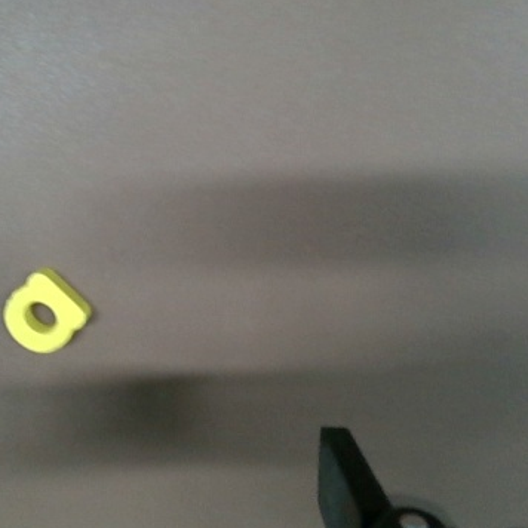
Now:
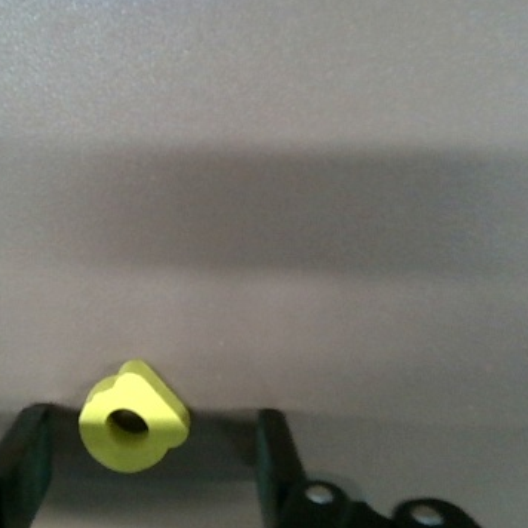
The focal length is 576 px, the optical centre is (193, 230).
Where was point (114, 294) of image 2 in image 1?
[24, 219]
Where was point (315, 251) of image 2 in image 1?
[166, 172]
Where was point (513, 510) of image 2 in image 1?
[347, 364]
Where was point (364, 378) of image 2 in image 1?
[216, 267]
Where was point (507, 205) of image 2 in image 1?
[302, 124]
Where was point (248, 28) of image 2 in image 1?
[97, 15]
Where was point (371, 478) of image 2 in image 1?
[234, 347]
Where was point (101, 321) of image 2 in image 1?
[17, 240]
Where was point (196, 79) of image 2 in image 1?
[64, 54]
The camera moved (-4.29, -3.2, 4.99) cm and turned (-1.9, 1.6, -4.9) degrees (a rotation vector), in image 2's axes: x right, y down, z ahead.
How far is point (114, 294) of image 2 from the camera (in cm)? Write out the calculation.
In image 1: (24, 219)
Lens distortion: small
Without the rotation = (24, 219) rotated by (1.9, -1.6, 4.9) degrees = (9, 184)
Shift in y = 184 - 294 = -110 px
Pixels from centre = 184 - 230 = -46 px
Depth = (focal length × move down - pixels from centre × move ahead) / shift = (576 × (-3.2) - (-46) × 4.99) / (-110) = (-1843.2 - (-229.54)) / (-110) = -1613.66 / (-110) = 14.7 cm
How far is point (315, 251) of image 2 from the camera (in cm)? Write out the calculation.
In image 1: (166, 172)
Lens distortion: small
Without the rotation = (166, 172) rotated by (1.9, -1.6, 4.9) degrees = (156, 150)
Shift in x = 156 - 315 = -159 px
Pixels from centre = 156 - 193 = -37 px
Depth = (focal length × move right - pixels from centre × move ahead) / shift = (576 × (-4.29) - (-37) × 4.99) / (-159) = (-2471.04 - (-184.63)) / (-159) = -2286.41 / (-159) = 14.4 cm
